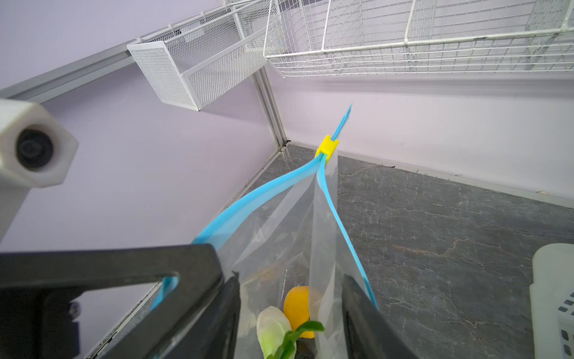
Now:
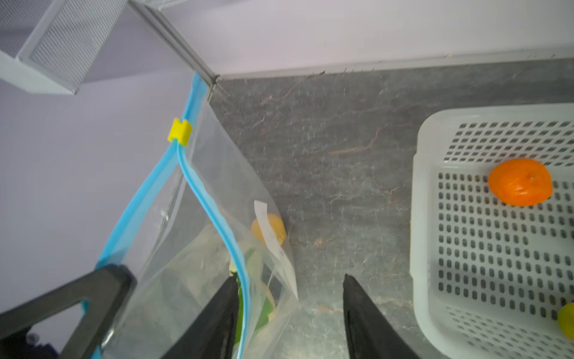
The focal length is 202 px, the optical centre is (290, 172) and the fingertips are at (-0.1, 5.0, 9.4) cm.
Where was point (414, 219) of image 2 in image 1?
out of view
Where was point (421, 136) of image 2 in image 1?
[537, 265]
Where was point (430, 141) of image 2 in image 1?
[552, 276]
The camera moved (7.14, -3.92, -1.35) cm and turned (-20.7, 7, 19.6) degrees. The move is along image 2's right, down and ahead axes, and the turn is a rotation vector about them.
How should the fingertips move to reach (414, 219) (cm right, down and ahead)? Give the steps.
In image 1: out of view, so can't triangulate
Depth ≈ 24.5 cm
Right of the camera ≈ 15.1 cm
Down from the camera ≈ 5.3 cm
From the fingertips = (right, down, depth) − fingertips = (15.1, 5.3, 24.5) − (-0.1, 5.0, 9.4) = (15.2, 0.3, 15.1) cm
Would the fingertips close on that exact spot? no
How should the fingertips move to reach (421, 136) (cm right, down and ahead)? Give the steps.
In image 1: (537, 265)
Lens distortion: small
Without the rotation = (537, 265) rotated by (20.7, -7, -19.6) degrees = (482, 112)
Disparity in x = 482 − 421 = 61 px
Pixels from centre = 482 − 290 = 192 px
Depth = (focal length × move right − pixels from centre × move ahead) ÷ disparity = (202 × 7.14 − 192 × (-1.35)) ÷ 61 = (1442.28 − (-259.2)) ÷ 61 = 1701.48 ÷ 61 = 27.9 cm
Right of the camera ≈ 18.1 cm
Down from the camera ≈ -4.6 cm
From the fingertips = (right, down, depth) − fingertips = (18.1, -4.6, 27.9) − (-0.1, 5.0, 9.4) = (18.2, -9.6, 18.5) cm
Would the fingertips close on that exact spot? no
